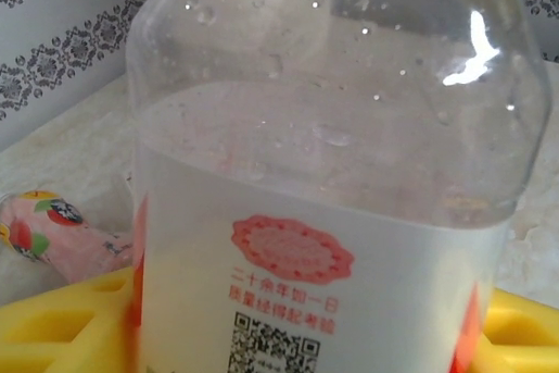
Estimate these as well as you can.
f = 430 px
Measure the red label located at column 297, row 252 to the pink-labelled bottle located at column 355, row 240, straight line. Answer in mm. roughly 7 millimetres
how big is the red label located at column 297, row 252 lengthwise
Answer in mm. roughly 15 millimetres
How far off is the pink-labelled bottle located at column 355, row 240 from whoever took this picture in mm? roughly 49 millimetres
